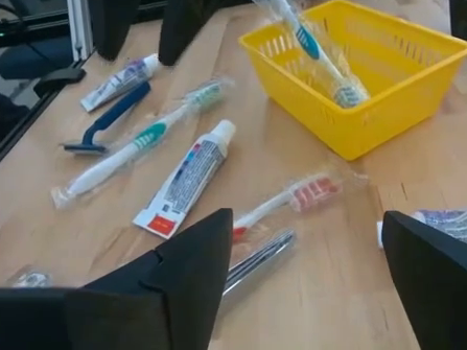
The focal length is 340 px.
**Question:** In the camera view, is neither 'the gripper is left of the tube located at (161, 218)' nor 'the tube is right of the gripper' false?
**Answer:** no

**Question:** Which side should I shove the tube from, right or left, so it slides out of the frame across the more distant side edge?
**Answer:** left

